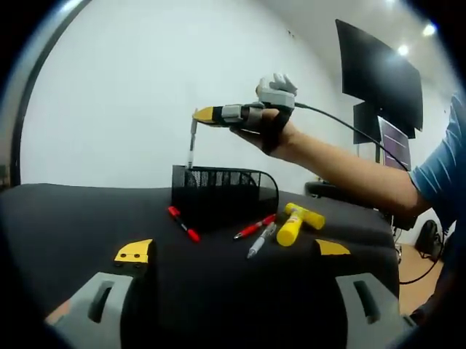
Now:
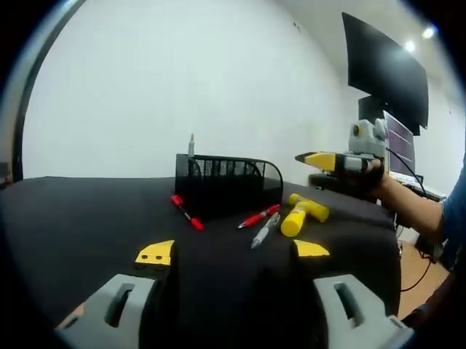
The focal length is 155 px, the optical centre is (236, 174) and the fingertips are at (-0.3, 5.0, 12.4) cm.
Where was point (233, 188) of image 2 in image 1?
[229, 199]
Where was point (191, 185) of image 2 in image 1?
[188, 195]
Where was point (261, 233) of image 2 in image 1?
[257, 243]
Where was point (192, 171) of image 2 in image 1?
[188, 182]
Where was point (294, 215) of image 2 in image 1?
[290, 224]
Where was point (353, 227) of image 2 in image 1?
[350, 234]
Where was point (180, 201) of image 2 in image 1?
[176, 212]
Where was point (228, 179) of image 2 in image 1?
[224, 190]
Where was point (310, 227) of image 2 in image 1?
[306, 236]
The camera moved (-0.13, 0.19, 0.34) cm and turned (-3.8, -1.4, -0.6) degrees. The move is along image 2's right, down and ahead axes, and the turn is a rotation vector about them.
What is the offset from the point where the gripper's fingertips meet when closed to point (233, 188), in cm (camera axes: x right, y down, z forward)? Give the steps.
In image 1: (229, 199)
Lens distortion: small
With the camera's turn undone = (229, 199) rotated by (3.8, 1.4, 0.6) degrees = (233, 188)
Shift in x = 233 - 233 = 0 px, too small to triangulate
Depth by eye ≈ 34.8 cm
Right of the camera = (x - centre x) · depth / focal length = (233 - 236) · 34.8 / 155 = -0.7 cm
Down from the camera = (y - centre y) · depth / focal length = (188 - 174) · 34.8 / 155 = 3.1 cm
From the fingertips = (right, down, depth) - fingertips = (-0.7, 3.1, 34.8) - (-0.3, 5.0, 12.4) = (-0.4, -1.9, 22.4) cm
Between the fingers? no
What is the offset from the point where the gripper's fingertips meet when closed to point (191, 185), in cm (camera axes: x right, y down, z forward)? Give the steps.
In image 1: (188, 195)
Lens distortion: small
With the camera's turn undone = (188, 195) rotated by (3.8, 1.4, 0.6) degrees = (192, 184)
Shift in x = 192 - 191 = 1 px, too small to triangulate
Depth by eye ≈ 26.9 cm
Right of the camera ≈ -8.0 cm
Down from the camera ≈ 1.9 cm
From the fingertips = (right, down, depth) - fingertips = (-8.0, 1.9, 26.9) - (-0.3, 5.0, 12.4) = (-7.7, -3.1, 14.5) cm
Between the fingers? no
